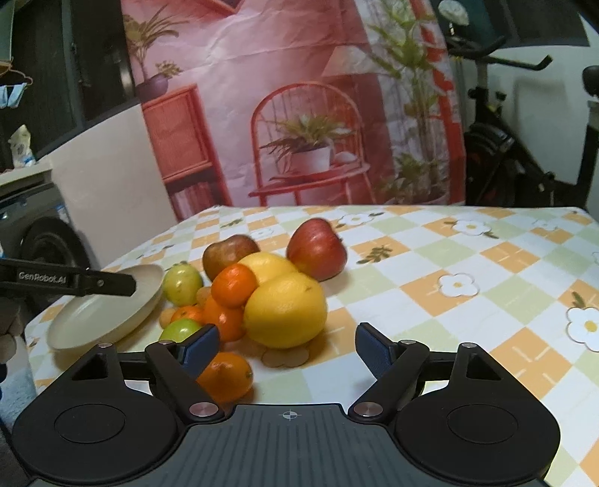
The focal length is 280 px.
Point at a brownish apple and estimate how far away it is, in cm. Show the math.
Location: (317, 251)
Edges: (297, 229), (340, 272)
Apparent size = sqrt((340 - 297)**2 + (272 - 229)**2) = 61 px
Real size ~ 6.0 cm
Distance from the camera = focal length * real size / apparent size = 280 * 6.0 / 61 = 27.5 cm
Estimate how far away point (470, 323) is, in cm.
17.8
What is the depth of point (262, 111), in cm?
84.8
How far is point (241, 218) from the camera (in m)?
0.58
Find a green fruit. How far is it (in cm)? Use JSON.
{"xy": [182, 283], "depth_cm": 28.4}
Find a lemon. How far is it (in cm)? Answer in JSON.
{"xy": [285, 311], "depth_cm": 18.5}
